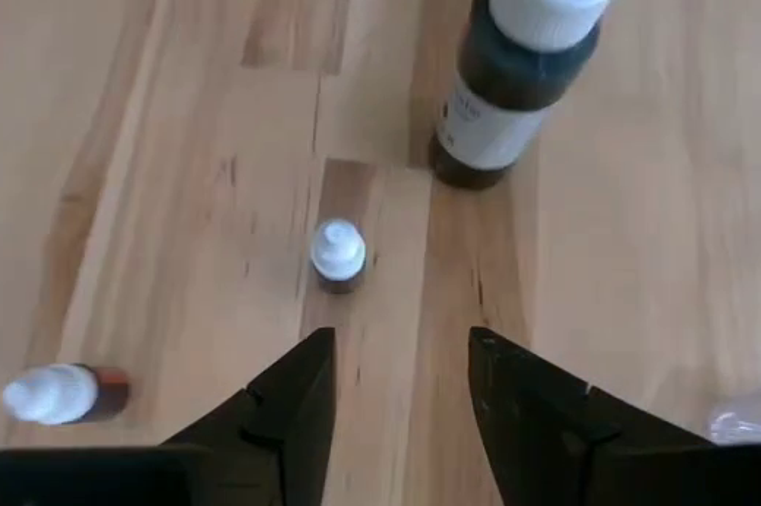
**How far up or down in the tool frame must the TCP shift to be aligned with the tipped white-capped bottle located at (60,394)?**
down by 28mm

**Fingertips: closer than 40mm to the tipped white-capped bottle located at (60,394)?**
no

